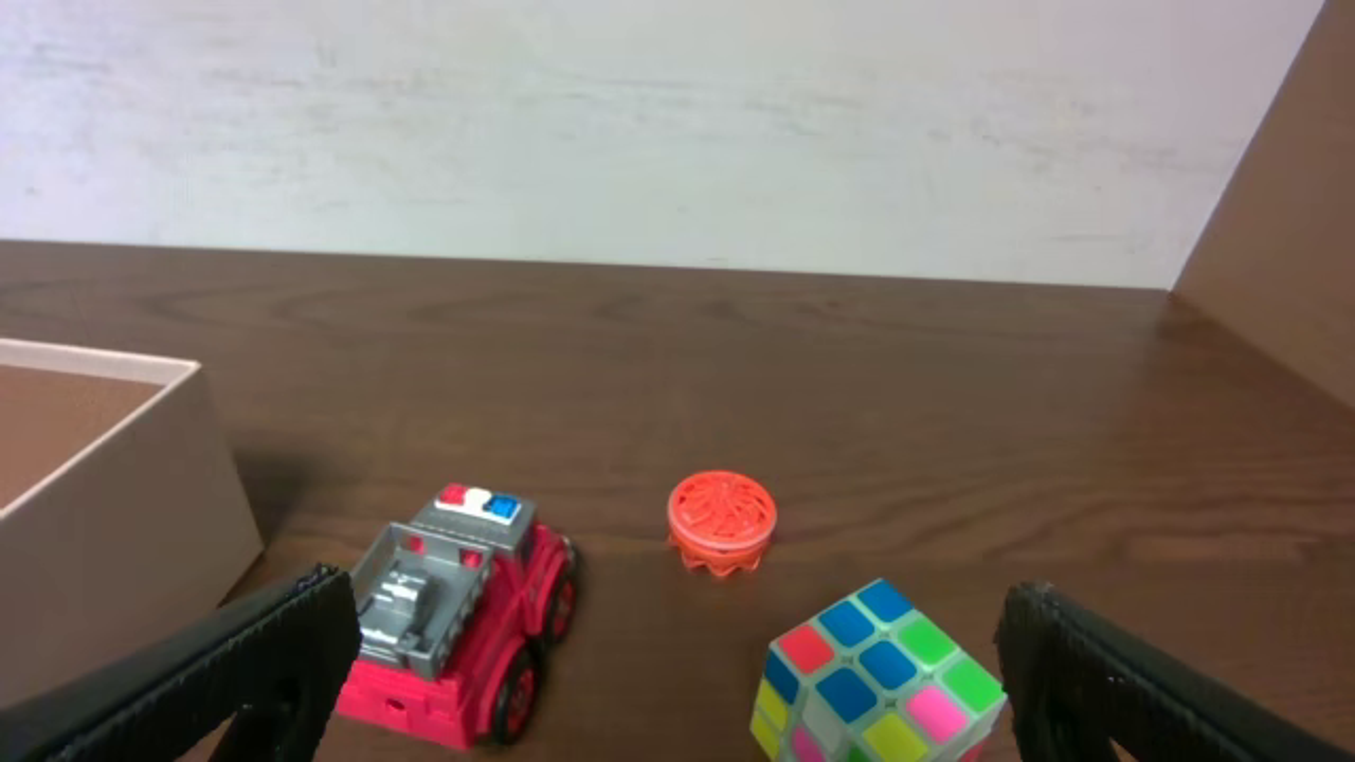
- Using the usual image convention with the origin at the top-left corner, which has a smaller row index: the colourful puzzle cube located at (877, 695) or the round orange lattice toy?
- the round orange lattice toy
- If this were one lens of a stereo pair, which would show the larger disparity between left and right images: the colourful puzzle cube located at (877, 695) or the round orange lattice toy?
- the colourful puzzle cube
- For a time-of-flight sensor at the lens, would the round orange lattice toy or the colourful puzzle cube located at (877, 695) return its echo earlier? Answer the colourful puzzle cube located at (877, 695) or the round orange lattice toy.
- the colourful puzzle cube
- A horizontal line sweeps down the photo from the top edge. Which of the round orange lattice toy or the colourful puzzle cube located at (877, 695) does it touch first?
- the round orange lattice toy
